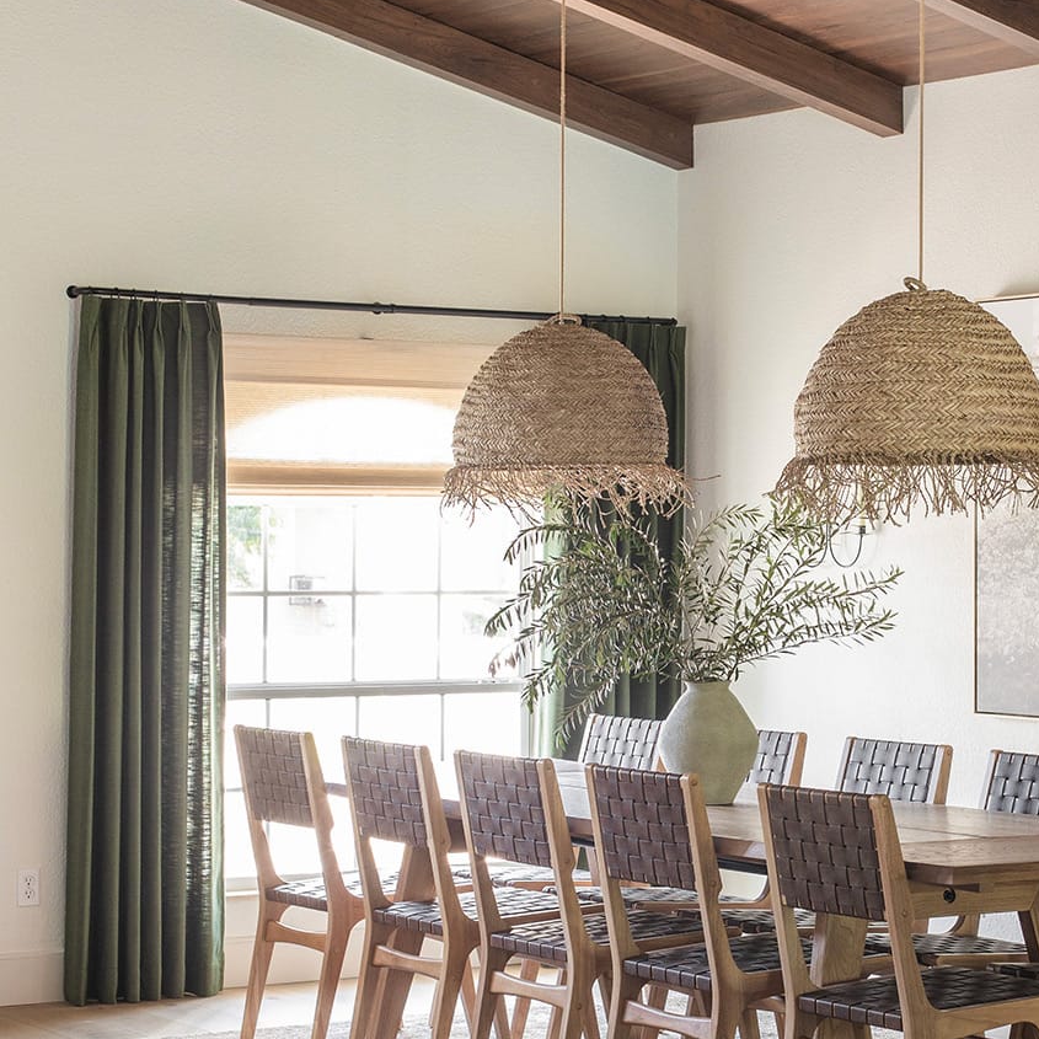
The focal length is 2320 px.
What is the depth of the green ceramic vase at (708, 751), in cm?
618.4
